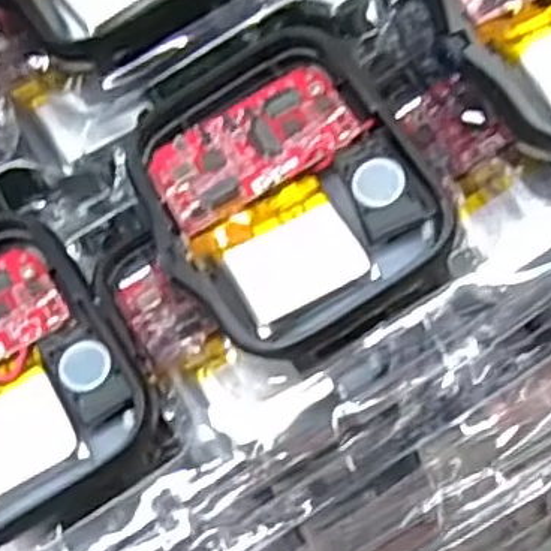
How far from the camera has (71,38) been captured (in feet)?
0.452

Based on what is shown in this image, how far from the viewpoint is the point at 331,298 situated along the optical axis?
0.400ft

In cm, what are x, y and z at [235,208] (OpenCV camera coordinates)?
(-0.6, -0.9, 12.7)

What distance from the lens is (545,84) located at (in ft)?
0.414

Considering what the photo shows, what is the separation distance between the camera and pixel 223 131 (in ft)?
0.433

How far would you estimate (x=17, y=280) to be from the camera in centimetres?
12.9

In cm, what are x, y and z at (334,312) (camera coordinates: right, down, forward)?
(0.8, 0.5, 12.1)

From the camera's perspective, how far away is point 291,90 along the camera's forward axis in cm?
13.3

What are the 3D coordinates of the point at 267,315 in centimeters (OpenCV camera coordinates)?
(-0.1, 0.6, 12.2)

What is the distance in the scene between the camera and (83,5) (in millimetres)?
140

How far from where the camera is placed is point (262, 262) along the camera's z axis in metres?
0.125

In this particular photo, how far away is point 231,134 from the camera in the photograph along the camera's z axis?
0.131 meters
